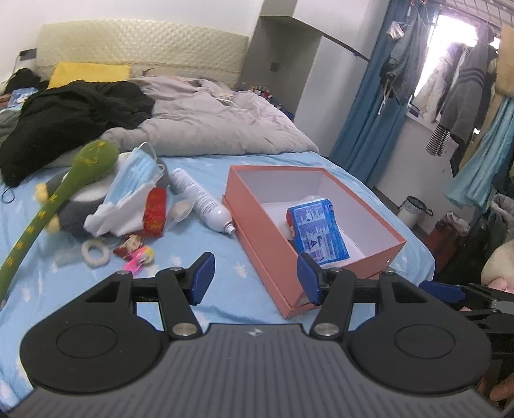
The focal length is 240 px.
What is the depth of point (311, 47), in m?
1.751
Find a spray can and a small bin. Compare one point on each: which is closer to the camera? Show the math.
Spray can: pixel (199, 199), depth ≈ 54.4 cm
Small bin: pixel (412, 210), depth ≈ 188.4 cm
Compare the depths: 54.4 < 188.4
Closer to the camera: spray can
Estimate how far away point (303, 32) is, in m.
1.780
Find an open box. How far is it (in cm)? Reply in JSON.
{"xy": [257, 231], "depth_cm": 46.2}
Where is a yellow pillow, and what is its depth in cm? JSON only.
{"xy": [86, 73], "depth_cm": 120.1}
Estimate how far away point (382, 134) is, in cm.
212.5
